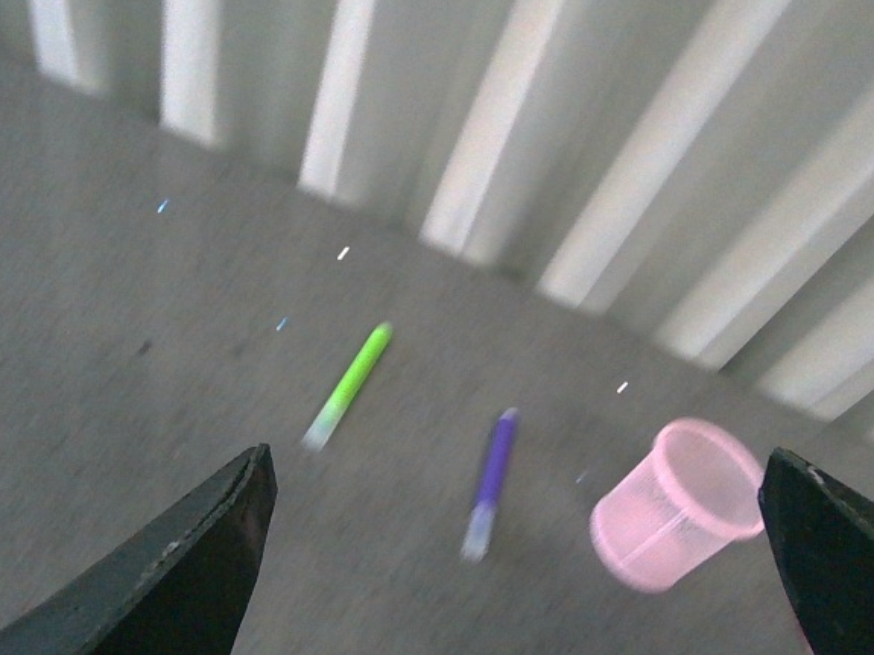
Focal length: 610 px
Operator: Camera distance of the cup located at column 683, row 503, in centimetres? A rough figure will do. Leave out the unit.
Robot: 37
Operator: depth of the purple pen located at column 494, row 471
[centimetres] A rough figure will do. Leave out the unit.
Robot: 45
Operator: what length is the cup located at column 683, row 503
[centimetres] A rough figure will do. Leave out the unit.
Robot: 13
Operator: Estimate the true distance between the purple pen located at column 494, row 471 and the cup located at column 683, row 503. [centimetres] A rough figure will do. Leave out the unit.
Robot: 14
